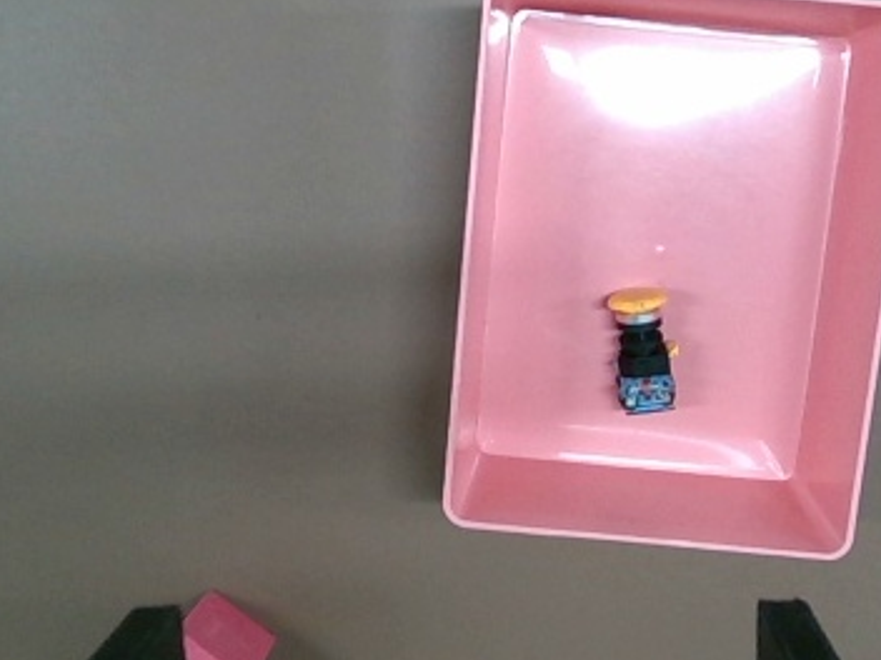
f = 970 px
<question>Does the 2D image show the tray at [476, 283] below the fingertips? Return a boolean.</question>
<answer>false</answer>
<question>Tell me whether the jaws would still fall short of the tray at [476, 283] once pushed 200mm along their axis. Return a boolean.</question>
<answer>true</answer>
